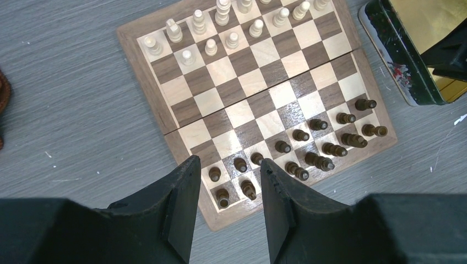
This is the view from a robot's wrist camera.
What's the straight-line gap from fingertip to the pale chessmen at column 256, row 26?
=> 7.7 inches
How far is the board at column 232, row 102 from my fingertips?
=> 6.5 inches
